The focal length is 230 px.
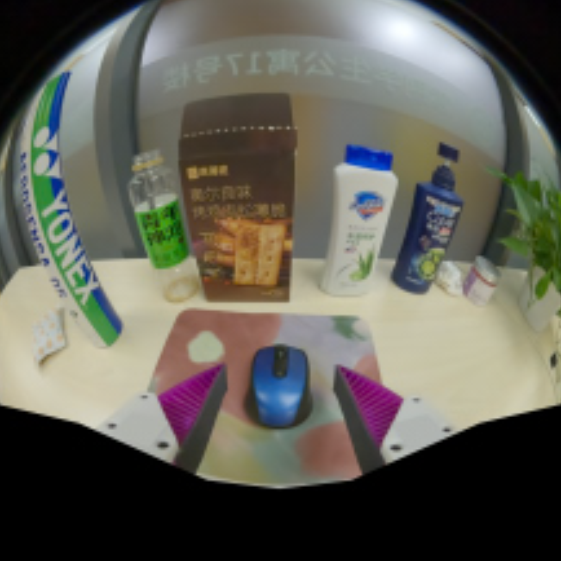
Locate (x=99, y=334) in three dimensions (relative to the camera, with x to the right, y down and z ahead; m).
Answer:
(-0.240, 0.071, 0.219)

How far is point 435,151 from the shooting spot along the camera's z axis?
0.332 meters

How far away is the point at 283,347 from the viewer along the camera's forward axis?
0.216 metres

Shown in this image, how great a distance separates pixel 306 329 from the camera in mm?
271

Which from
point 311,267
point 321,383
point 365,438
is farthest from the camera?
point 311,267

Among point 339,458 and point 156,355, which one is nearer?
point 339,458

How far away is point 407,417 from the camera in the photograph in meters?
0.077

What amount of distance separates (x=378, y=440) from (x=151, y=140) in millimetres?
541

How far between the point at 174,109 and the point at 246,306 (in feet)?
1.314

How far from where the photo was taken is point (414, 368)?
0.221 meters

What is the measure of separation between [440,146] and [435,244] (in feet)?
0.464

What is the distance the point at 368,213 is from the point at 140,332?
12.96 inches

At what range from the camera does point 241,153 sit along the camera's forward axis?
18.7cm

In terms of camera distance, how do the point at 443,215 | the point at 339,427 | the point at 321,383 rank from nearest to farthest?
the point at 339,427
the point at 321,383
the point at 443,215

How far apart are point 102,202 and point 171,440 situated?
0.599 meters

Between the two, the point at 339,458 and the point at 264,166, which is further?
the point at 264,166

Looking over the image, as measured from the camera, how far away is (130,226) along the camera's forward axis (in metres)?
0.391

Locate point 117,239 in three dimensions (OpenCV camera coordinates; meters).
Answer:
(-0.365, -0.094, 0.404)

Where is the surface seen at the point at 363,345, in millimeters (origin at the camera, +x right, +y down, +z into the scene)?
(99, 77, 250)

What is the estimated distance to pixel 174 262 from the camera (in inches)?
10.62

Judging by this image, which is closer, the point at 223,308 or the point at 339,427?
the point at 339,427

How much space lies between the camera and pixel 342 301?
1.026 ft

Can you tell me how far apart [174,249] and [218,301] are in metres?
0.094
